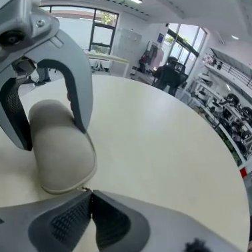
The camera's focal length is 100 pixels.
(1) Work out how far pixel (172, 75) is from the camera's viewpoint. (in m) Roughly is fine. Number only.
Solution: 1.97
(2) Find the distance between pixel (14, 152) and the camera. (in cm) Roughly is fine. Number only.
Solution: 9
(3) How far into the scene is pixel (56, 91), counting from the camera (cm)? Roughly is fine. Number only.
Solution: 26
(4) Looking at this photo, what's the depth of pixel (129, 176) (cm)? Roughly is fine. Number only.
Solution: 15
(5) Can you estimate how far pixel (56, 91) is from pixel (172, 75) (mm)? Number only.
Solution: 2251
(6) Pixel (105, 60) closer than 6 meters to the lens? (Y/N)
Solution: Y
